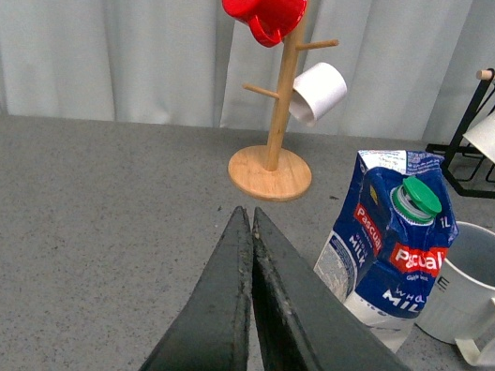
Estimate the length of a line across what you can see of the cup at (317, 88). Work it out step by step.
Actual size ≈ 9.1 cm
Opposite edges: (292, 113), (337, 71)
Apparent size = √((337 − 292)² + (113 − 71)²) = 62 px
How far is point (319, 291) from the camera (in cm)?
6.9
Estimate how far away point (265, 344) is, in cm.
8.2
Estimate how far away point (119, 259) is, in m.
0.437
